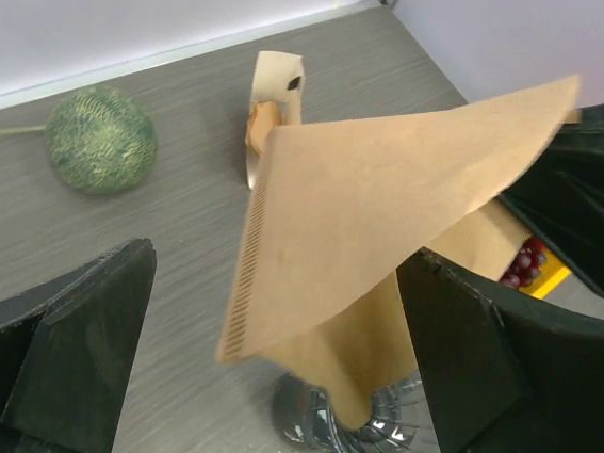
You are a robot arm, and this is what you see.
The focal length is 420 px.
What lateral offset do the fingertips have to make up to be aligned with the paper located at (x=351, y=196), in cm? 2.0 cm to the right
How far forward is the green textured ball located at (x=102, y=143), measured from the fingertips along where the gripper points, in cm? Roughly 24.2 cm
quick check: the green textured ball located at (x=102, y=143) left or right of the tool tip Left
